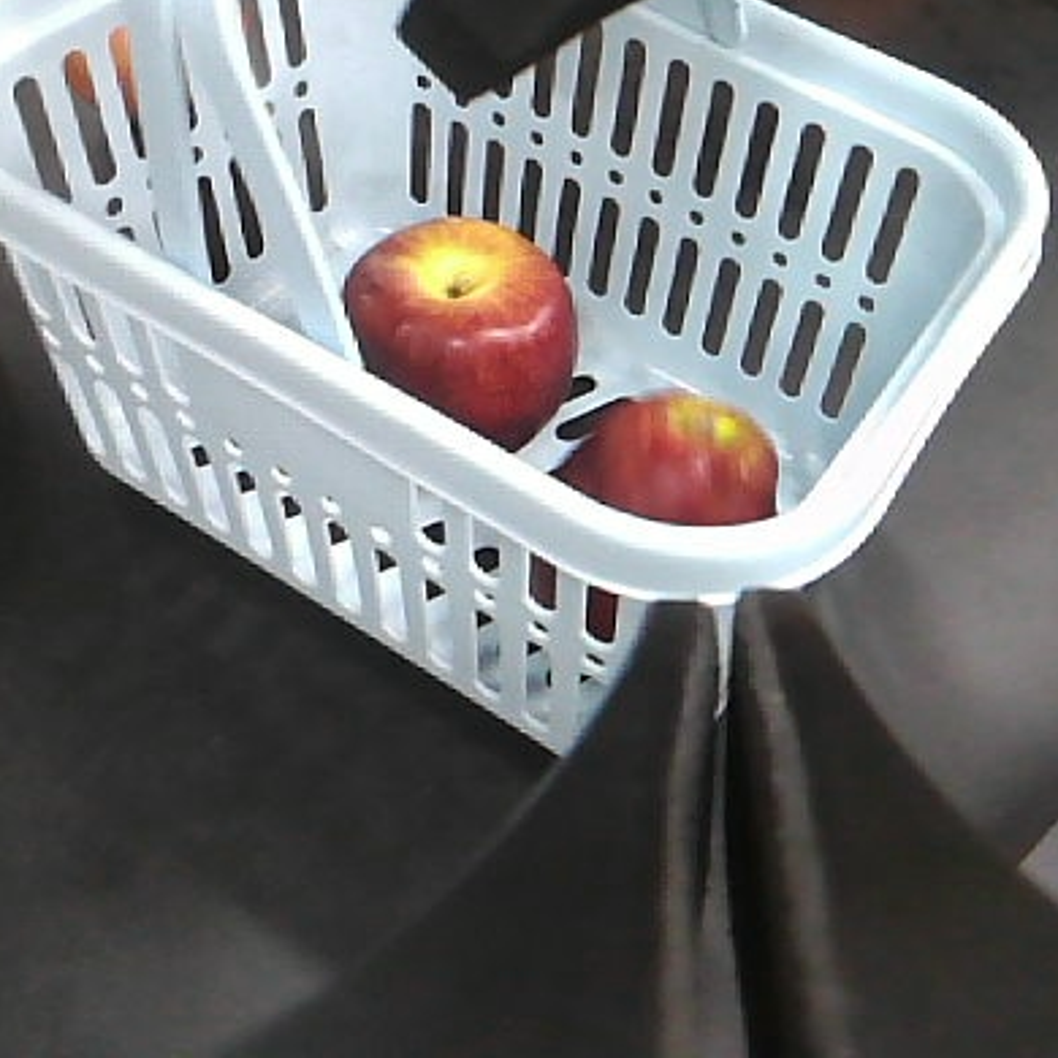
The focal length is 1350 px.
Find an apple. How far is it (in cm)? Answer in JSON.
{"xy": [459, 305], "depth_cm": 41.0}
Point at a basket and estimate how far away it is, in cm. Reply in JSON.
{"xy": [790, 229], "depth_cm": 46.0}
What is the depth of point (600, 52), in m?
0.45
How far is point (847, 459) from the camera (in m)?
0.30
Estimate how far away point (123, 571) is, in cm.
41.3
